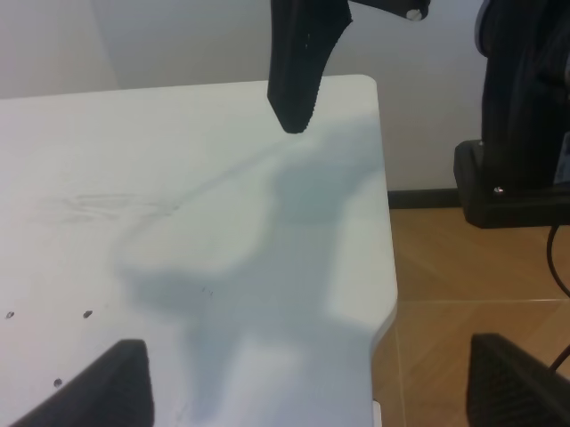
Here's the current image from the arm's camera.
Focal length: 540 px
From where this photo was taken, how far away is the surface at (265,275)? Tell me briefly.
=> Depth: 41.6 centimetres.
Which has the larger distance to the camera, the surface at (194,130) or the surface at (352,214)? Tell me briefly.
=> The surface at (194,130) is the farther one.
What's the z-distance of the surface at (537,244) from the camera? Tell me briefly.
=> Roughly 141.9 centimetres from the viewpoint.
